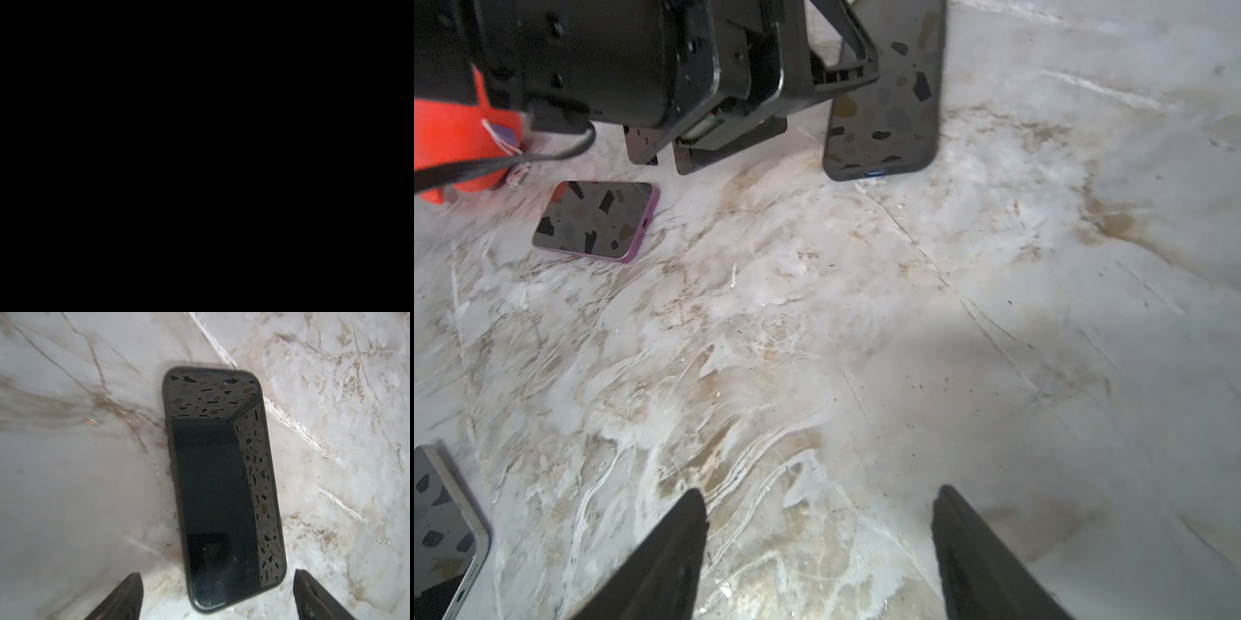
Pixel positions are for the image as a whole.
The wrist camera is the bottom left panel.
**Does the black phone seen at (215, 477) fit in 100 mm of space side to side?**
yes

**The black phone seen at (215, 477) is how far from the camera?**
13.7 cm

